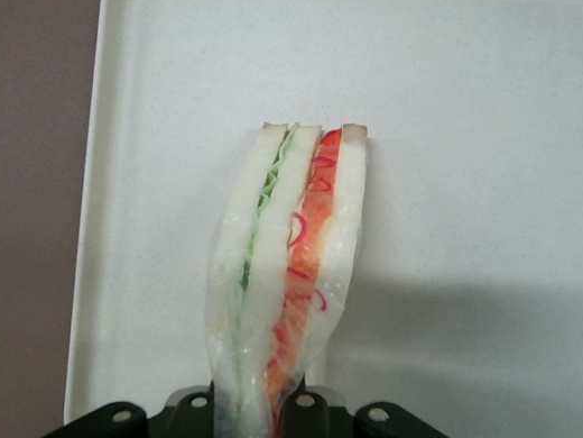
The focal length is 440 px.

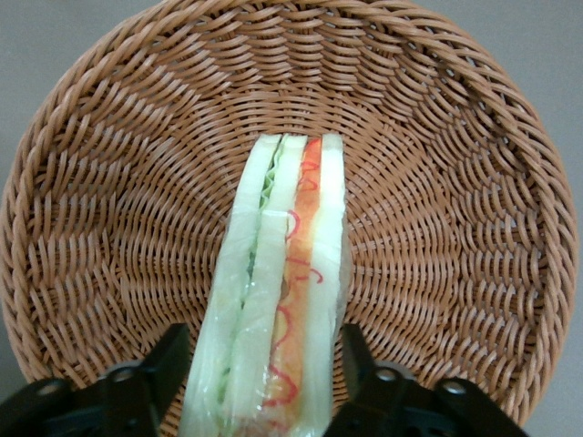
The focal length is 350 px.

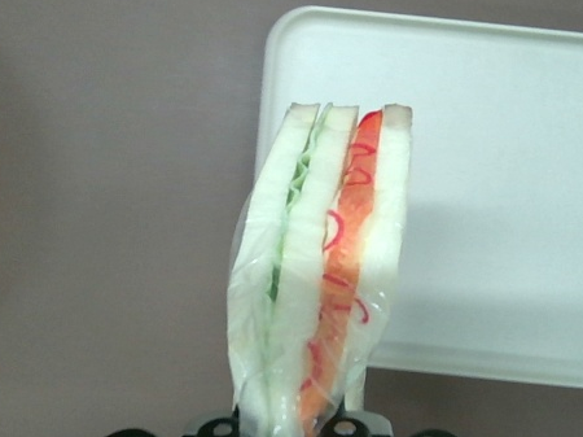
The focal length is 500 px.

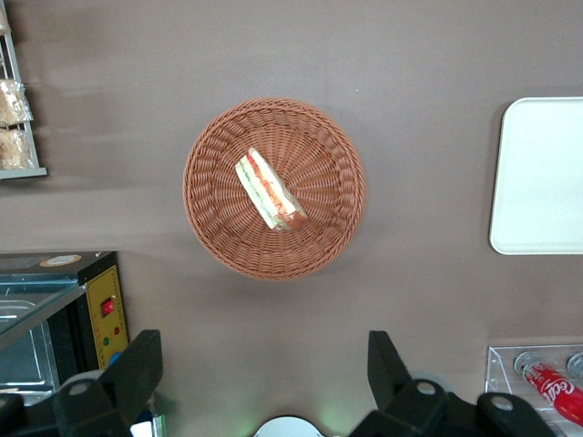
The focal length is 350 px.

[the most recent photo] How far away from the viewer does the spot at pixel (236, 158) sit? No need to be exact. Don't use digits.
Sixty centimetres
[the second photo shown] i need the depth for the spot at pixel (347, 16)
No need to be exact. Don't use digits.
Seventeen centimetres
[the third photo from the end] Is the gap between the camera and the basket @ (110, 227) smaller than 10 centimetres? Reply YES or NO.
NO
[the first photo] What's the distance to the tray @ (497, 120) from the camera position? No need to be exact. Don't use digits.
Twenty centimetres
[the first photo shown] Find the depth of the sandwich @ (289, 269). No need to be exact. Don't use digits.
Thirteen centimetres
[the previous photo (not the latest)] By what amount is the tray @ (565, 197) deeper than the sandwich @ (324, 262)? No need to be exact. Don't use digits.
Twenty-three centimetres
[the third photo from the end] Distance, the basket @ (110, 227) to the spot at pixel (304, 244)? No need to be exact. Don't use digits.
Fourteen centimetres
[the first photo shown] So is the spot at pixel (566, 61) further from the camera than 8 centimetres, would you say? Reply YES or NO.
YES
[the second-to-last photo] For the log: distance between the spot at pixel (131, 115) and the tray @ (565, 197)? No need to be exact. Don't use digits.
Thirty-four centimetres
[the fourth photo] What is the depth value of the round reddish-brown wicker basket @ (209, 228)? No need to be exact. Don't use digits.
Sixty centimetres
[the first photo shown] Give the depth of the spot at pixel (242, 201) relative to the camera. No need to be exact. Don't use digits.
Fifteen centimetres
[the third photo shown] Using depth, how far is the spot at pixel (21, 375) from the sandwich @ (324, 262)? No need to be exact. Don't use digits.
Thirty-nine centimetres
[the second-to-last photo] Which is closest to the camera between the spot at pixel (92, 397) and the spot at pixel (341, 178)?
The spot at pixel (341, 178)
